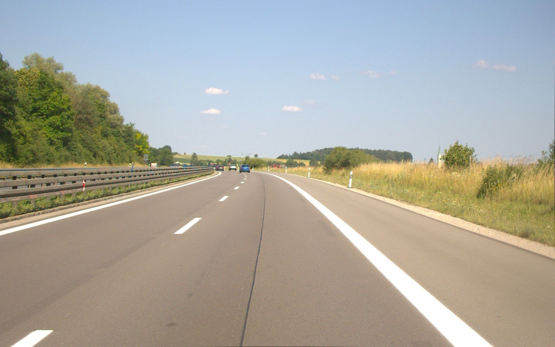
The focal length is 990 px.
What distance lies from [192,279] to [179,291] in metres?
1.07

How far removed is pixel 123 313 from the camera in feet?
32.7

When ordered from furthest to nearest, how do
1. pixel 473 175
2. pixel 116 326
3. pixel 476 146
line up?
pixel 476 146, pixel 473 175, pixel 116 326

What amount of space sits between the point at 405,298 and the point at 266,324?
2410 millimetres

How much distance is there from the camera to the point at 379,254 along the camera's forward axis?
54.1 feet

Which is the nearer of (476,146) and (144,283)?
(144,283)

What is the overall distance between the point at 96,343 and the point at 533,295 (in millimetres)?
5523

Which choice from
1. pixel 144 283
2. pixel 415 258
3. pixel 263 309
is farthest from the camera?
pixel 415 258

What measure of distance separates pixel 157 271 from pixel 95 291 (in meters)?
2.10

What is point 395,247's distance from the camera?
17836 mm

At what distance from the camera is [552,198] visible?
2801 cm

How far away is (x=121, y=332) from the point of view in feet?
28.7

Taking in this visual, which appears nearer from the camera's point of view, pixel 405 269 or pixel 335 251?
pixel 405 269

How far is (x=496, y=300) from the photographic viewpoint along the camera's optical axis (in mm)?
11100

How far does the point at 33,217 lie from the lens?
85.7ft

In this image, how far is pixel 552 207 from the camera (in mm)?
27030

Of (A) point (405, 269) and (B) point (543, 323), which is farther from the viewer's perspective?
(A) point (405, 269)

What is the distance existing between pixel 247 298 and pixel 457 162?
4123cm

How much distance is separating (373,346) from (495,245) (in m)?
10.8

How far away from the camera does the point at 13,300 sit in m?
10.8

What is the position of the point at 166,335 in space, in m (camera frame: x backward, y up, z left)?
(-8.63, -1.43, 0.95)

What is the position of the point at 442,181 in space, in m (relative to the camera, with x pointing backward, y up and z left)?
(-46.58, -0.53, -7.85)

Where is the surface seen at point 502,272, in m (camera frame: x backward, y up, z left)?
(-13.99, -1.43, -3.20)
